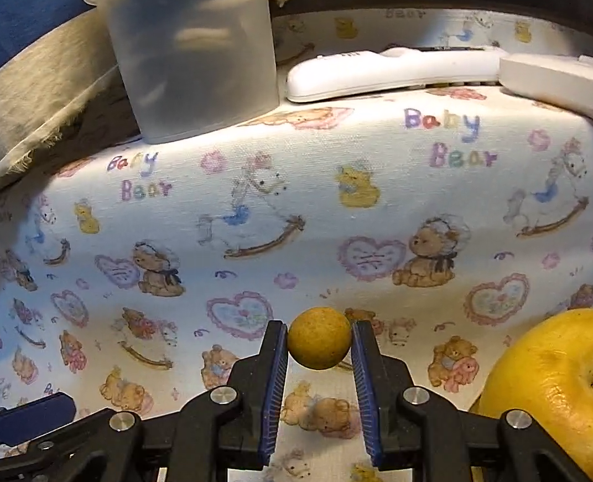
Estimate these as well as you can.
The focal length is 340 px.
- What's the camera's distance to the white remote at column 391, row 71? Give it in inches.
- 5.9 in
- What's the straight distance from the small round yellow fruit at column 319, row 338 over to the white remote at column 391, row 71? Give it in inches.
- 5.1 in
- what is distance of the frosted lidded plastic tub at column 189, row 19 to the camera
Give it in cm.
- 11.7 cm
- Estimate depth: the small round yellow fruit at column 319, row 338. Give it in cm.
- 11.9 cm
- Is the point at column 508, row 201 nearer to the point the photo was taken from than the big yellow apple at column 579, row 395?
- nope
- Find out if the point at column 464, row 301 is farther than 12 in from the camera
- nope
